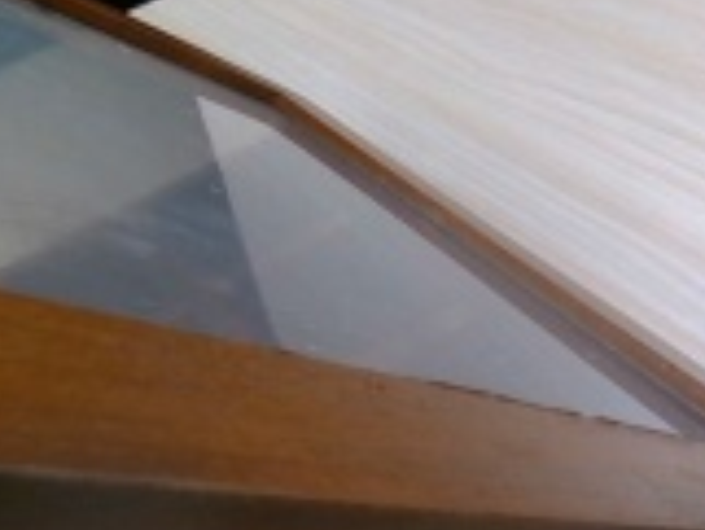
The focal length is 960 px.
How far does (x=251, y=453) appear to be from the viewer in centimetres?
6.9

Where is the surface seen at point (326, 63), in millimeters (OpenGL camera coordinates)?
(-11, 102, -506)

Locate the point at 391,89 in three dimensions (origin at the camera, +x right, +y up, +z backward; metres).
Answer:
(0.020, 0.083, -0.466)

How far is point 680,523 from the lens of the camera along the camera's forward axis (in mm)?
96

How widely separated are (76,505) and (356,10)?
510 mm

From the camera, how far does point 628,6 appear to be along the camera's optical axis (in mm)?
472

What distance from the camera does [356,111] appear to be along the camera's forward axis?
18.01 inches

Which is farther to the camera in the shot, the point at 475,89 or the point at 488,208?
the point at 475,89

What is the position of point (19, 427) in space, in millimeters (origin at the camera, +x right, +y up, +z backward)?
(-20, -10, -60)

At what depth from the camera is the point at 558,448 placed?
0.329ft

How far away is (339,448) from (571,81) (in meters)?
0.379

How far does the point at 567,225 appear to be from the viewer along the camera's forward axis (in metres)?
0.350

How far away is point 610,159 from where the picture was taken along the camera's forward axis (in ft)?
1.232

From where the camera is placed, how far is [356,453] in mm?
77

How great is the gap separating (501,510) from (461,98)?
37.7 cm

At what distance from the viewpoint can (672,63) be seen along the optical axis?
1.379 ft

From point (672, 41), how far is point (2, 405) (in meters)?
0.424

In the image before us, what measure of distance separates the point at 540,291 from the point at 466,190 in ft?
0.398
